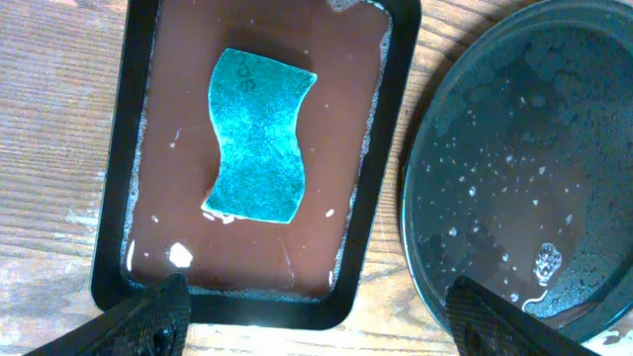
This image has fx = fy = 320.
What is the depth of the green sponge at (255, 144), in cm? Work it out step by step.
True size ≈ 11.2 cm
Opposite edges: (248, 217), (265, 58)
Apparent size = √((265 - 248)² + (217 - 58)²) = 160 px
Depth = focal length · true size / apparent size = 320 · 11.2 / 160 = 22.4 cm
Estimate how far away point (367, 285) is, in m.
0.300
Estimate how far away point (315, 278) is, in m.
0.279
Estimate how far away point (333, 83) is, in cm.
25.6
